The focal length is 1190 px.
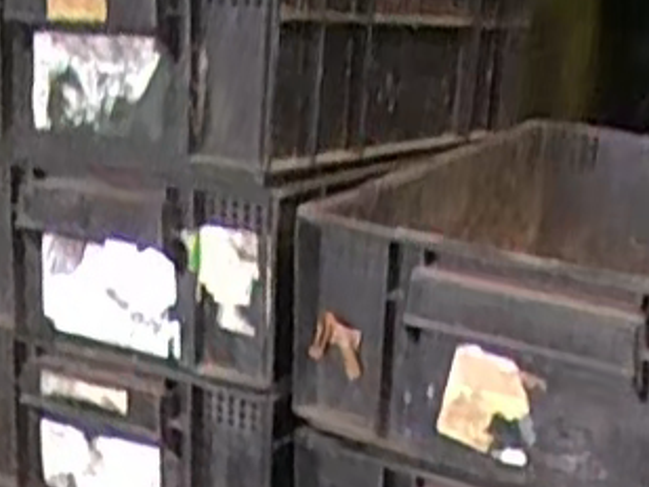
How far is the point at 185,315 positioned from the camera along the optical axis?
0.66m

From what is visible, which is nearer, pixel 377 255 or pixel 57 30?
pixel 377 255

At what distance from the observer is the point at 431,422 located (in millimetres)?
596

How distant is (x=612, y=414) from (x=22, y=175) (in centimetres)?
36.2

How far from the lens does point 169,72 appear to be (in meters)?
0.62

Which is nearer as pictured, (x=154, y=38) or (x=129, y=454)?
(x=154, y=38)

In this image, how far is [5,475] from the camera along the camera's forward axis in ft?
2.50

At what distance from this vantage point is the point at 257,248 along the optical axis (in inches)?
24.41

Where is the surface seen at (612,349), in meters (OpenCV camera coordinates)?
(0.122, 0.045, 0.516)

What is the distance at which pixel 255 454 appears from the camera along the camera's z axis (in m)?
0.65

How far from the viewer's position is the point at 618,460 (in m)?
0.54

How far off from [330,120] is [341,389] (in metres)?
0.14

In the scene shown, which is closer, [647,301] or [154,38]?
[647,301]

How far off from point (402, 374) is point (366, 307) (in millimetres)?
41

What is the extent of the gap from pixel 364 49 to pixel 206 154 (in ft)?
0.33

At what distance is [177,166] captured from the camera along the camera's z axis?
24.89 inches

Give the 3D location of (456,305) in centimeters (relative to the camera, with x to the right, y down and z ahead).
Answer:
(6.0, 2.8, 54.4)

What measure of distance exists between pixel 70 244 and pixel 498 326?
10.70 inches

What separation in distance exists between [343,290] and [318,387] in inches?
2.43

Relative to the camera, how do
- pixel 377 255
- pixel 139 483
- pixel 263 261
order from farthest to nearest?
pixel 139 483
pixel 263 261
pixel 377 255

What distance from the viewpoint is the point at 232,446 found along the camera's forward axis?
2.144 feet

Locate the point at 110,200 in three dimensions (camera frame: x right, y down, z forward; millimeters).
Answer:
(-119, -24, 654)

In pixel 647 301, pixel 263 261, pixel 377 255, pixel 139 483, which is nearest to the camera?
pixel 647 301
